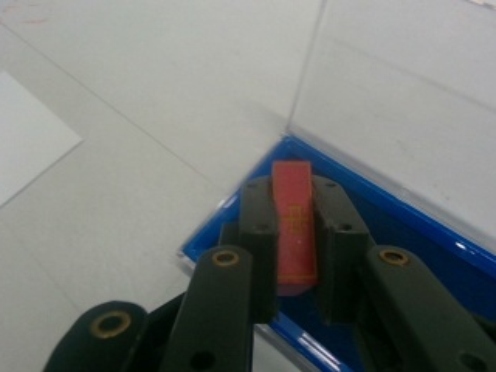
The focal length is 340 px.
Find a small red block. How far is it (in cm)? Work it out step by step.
Location: (295, 233)
Edge pixels: (291, 162), (298, 293)
Apparent size = √((298 - 291)² + (293 - 162)²) = 131 px
Actual size ≈ 3.7 cm
Distance = focal length · actual size / apparent size = 340 · 3.7 / 131 = 9.6 cm
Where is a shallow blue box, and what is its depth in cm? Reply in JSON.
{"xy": [427, 233], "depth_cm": 15.2}
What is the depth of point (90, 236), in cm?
18.0
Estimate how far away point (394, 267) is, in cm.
6.8
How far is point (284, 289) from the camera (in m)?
0.089
